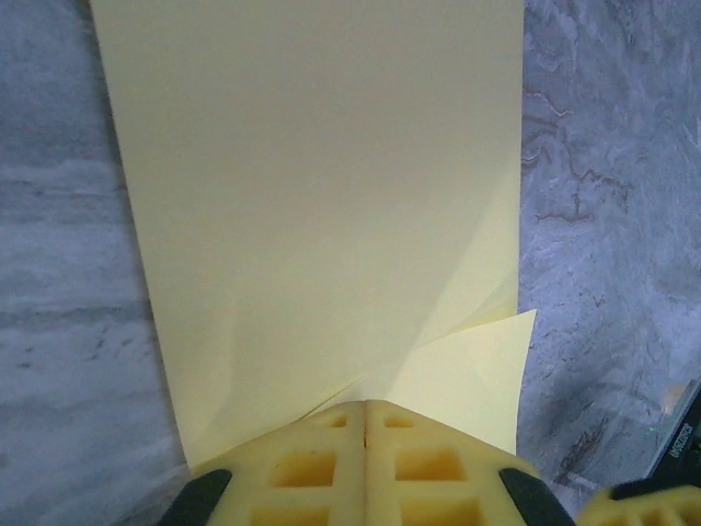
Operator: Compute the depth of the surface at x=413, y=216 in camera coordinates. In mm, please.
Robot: The depth is 99 millimeters.
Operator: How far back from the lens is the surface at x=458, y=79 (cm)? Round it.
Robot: 10 centimeters.
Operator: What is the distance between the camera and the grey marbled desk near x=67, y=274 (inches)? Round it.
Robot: Estimated at 2 inches.
